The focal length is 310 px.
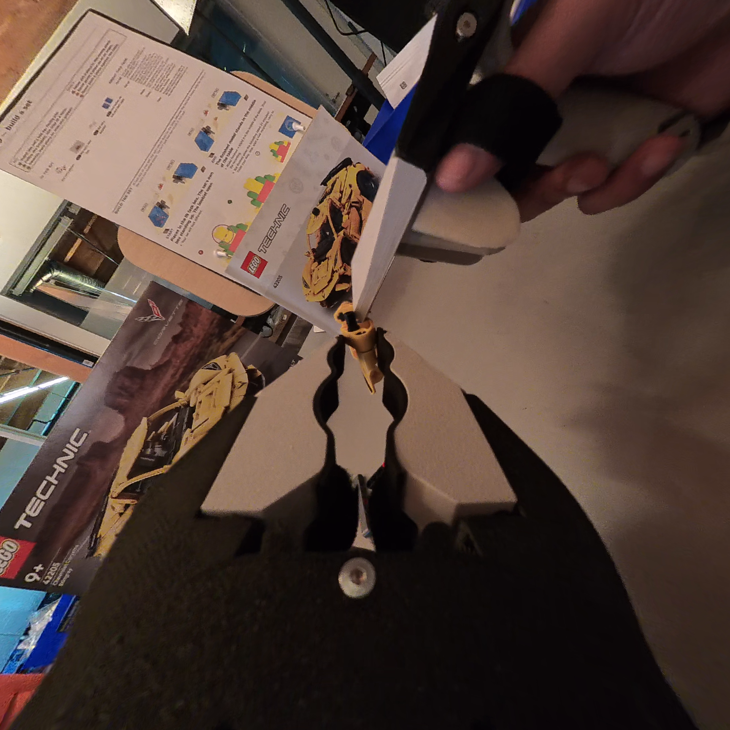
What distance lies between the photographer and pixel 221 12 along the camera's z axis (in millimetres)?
3367

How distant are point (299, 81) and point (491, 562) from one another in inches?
206.21

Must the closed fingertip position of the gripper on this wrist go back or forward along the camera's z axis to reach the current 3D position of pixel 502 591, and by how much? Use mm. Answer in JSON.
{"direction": "back", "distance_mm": 104}

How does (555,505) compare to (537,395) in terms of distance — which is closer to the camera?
(555,505)

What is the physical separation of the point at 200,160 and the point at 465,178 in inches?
19.29

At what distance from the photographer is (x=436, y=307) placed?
316 mm

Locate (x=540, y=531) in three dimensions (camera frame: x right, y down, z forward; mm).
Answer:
(34, 33, 60)

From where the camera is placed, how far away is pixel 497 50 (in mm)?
105

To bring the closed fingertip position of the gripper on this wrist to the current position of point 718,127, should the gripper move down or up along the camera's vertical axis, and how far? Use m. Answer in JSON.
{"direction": "up", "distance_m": 0.080}

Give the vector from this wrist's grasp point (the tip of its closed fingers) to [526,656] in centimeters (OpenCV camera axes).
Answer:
(2.2, 5.4, -11.1)

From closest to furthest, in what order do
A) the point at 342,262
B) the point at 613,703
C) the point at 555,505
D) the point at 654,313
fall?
the point at 613,703, the point at 555,505, the point at 654,313, the point at 342,262

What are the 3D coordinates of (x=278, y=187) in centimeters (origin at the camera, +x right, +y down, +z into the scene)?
(-11.3, -23.1, 40.0)

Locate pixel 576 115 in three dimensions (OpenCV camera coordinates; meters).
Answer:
(0.084, -0.099, 0.121)

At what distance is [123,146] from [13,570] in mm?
551

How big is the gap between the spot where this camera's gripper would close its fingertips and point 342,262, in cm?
31.6

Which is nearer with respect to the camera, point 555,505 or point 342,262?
point 555,505

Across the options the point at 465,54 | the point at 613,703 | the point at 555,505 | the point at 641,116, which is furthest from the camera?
the point at 641,116

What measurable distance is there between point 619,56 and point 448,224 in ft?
0.239

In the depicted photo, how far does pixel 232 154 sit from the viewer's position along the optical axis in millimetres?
452

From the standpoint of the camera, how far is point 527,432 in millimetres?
180

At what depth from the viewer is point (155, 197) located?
1.426 feet

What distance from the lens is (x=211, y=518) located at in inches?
2.46

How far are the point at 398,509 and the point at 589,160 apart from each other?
0.227 m

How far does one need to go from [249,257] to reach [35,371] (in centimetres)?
482.7

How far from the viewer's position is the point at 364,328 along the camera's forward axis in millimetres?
141

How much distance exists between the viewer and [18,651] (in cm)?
151.4

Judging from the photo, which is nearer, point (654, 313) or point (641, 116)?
point (641, 116)
